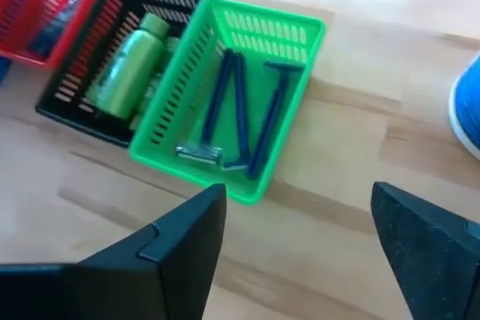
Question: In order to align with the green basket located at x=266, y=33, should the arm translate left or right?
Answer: left

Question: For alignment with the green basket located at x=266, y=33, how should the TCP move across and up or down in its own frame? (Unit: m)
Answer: left by 0.020, up by 0.056

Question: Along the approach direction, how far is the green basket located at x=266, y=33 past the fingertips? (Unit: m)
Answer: 0.200

